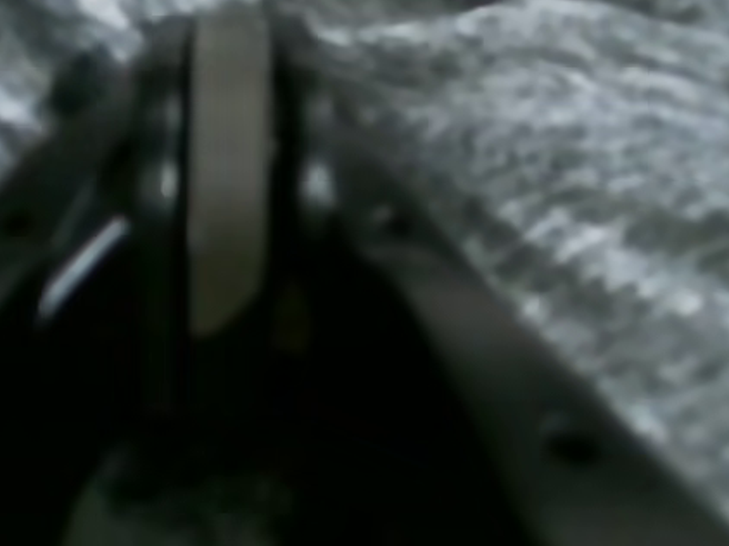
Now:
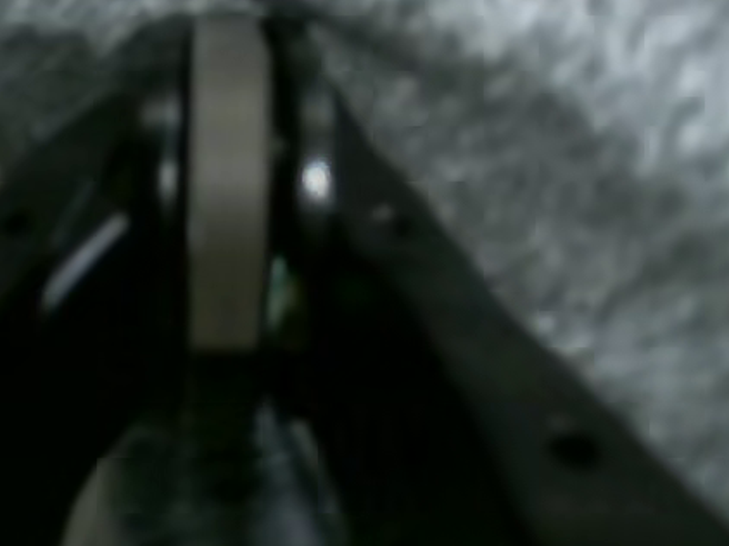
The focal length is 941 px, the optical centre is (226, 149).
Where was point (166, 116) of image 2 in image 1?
on the gripper
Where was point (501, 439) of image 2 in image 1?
on the gripper
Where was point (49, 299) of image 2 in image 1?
on the gripper
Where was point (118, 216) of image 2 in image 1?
on the gripper
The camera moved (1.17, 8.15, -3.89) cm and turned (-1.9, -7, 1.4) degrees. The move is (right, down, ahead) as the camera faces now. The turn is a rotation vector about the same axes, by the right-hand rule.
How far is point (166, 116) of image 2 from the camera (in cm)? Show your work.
Same point in image 1: it moves with the camera, so can't triangulate
Depth by eye ≈ 10.0 cm
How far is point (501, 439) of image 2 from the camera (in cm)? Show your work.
Same point in image 1: it moves with the camera, so can't triangulate
Depth by eye ≈ 6.3 cm
